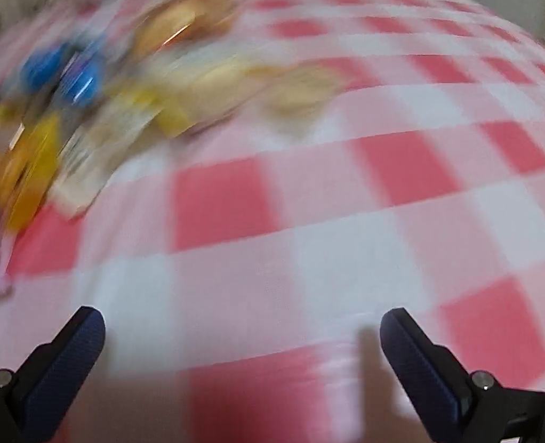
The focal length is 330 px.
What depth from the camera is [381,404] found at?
0.361ft

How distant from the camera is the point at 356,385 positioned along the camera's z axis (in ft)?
0.379

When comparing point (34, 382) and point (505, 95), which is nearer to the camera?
point (34, 382)

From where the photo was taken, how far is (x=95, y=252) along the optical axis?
0.158m

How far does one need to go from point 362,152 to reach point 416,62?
0.150 meters

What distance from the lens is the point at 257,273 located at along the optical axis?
5.78 inches

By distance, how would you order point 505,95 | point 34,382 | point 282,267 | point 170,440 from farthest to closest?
point 505,95 → point 282,267 → point 170,440 → point 34,382

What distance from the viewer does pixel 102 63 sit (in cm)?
21.1

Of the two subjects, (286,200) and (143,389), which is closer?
(143,389)

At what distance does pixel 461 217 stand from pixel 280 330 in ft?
0.369

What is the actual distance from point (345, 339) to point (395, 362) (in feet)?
0.099

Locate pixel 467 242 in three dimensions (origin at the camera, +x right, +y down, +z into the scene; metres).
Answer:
(0.101, 0.011, 0.148)

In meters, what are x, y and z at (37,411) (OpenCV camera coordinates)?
(-0.057, 0.048, 0.056)

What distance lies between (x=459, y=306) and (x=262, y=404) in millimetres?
96

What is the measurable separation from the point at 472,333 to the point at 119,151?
0.721 ft

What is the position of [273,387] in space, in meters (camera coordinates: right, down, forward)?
(0.002, 0.065, 0.117)

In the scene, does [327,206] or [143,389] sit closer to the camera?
[143,389]

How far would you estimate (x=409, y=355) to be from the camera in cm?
9.0

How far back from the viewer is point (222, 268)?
149 mm

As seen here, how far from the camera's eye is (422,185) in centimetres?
17.1

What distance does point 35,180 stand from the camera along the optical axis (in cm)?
16.9

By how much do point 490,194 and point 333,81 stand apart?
0.140 meters

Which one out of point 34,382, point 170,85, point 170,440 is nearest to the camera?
point 34,382
